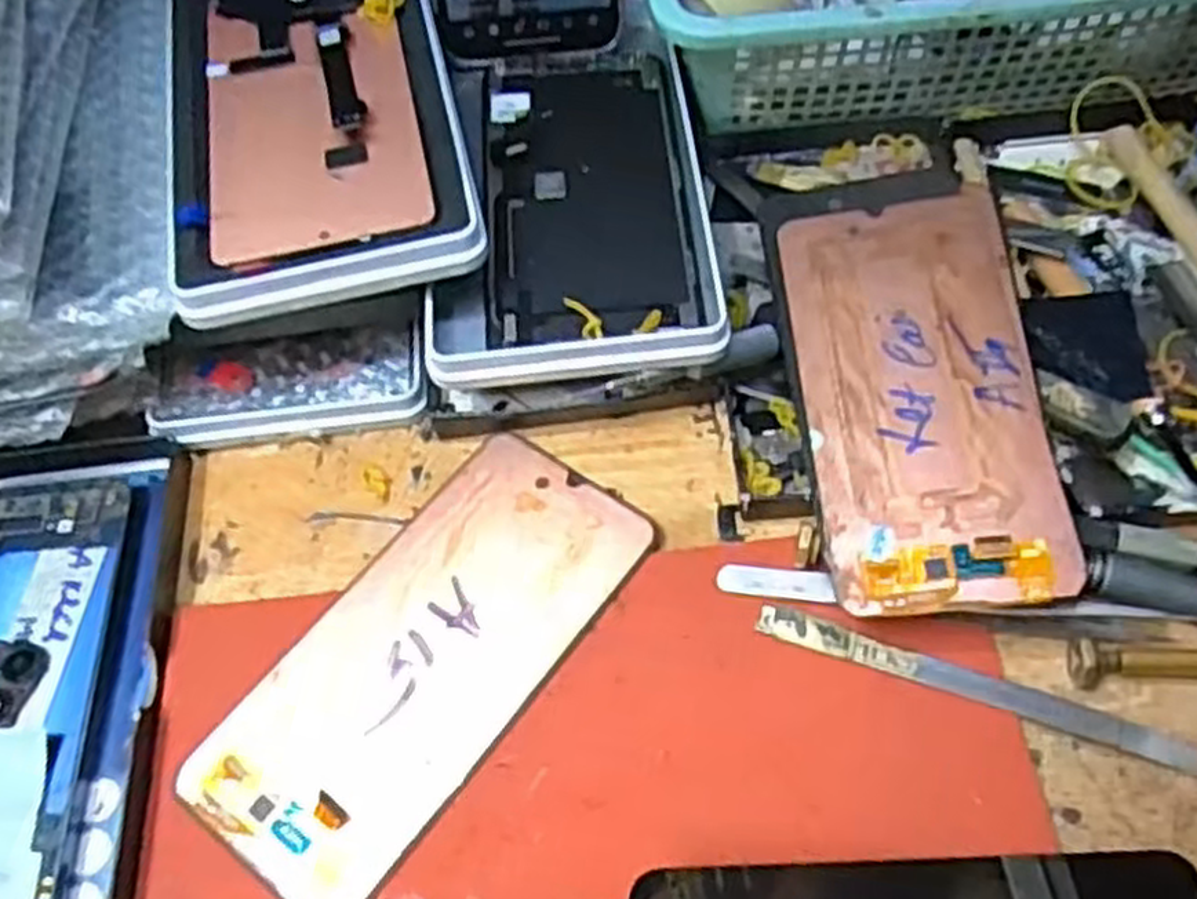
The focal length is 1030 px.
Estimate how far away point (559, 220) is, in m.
0.36
